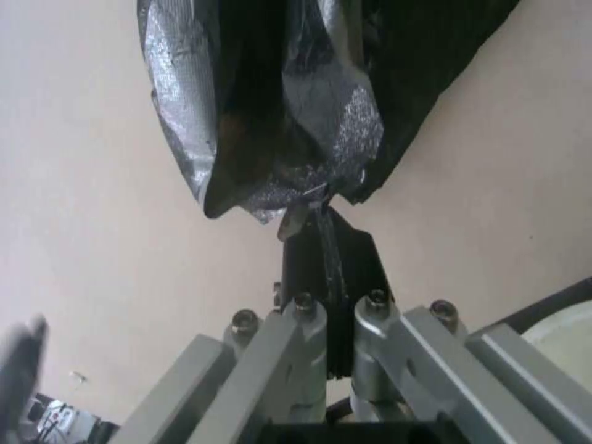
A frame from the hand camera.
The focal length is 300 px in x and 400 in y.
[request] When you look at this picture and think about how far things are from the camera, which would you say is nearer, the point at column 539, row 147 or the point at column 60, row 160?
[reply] The point at column 539, row 147
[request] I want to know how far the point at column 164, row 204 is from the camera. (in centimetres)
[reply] 49.5 cm
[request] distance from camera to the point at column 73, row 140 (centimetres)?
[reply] 44.0 cm
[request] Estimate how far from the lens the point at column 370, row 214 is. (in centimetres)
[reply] 45.0 cm
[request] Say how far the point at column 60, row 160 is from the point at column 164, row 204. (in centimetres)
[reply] 16.2 cm
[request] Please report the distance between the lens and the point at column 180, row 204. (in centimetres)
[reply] 49.0 cm
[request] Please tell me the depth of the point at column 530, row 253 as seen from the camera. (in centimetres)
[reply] 44.2 cm
